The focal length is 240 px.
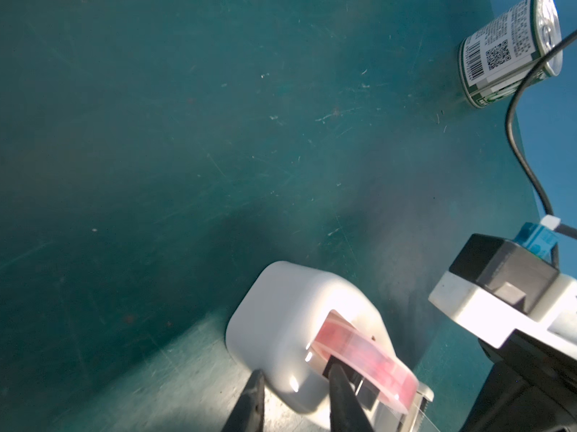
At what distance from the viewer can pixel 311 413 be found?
0.089 m

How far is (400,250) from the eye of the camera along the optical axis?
18.5cm

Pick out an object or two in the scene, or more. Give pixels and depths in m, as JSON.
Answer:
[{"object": "white tape dispenser", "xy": [292, 306], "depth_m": 0.099}, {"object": "metal can", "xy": [509, 53], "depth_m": 0.212}]

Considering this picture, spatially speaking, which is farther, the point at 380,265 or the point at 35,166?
the point at 380,265

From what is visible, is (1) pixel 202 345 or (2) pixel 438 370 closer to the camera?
(1) pixel 202 345

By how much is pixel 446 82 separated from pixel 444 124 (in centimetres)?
4.0

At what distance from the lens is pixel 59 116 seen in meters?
0.096

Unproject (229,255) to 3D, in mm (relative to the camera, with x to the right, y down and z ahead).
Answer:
(-29, 19, 123)

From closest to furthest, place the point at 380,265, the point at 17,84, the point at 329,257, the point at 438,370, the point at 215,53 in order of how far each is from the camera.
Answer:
the point at 17,84 < the point at 215,53 < the point at 329,257 < the point at 380,265 < the point at 438,370

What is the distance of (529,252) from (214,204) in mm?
155

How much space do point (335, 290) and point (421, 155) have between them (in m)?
0.160

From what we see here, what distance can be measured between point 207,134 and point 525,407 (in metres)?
0.222

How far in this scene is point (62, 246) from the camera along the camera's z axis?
9.4cm

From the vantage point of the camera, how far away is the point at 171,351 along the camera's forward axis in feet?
0.357

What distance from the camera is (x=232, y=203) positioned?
0.125 m

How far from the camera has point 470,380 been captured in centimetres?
22.4

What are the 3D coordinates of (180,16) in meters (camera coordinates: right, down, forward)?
(-0.051, -0.088, 0.119)

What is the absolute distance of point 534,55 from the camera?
203mm
